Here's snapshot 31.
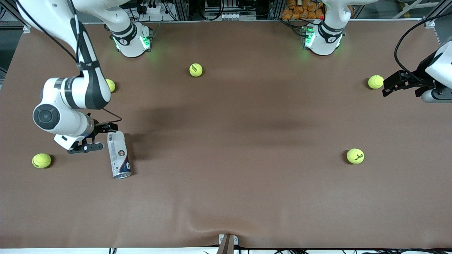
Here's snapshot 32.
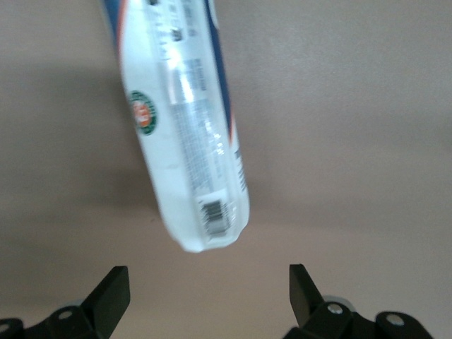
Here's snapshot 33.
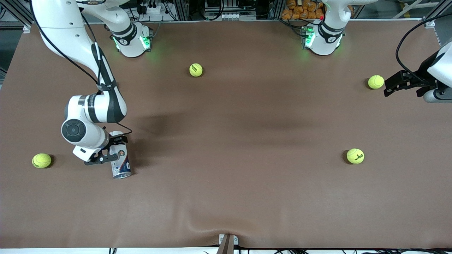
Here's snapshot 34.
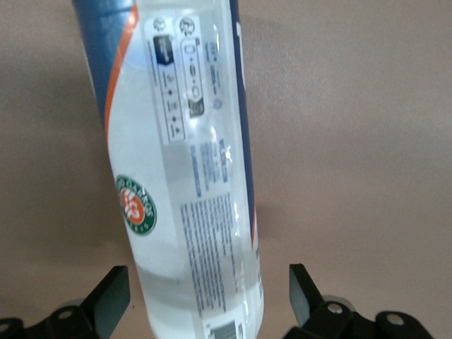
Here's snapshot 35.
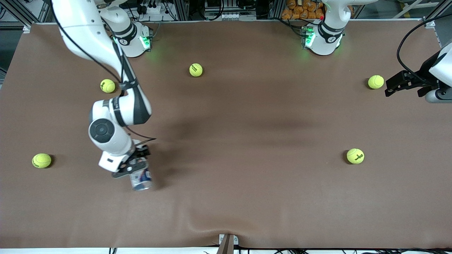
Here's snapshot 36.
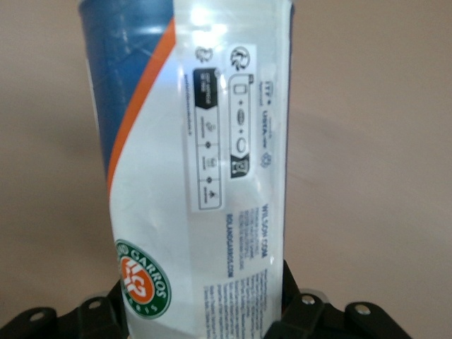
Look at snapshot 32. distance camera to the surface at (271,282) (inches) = 12.2
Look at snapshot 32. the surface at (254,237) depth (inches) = 11.4
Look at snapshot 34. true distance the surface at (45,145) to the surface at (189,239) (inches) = 4.5
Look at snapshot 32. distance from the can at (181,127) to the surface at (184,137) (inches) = 0.3
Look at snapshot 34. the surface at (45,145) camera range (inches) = 6.5
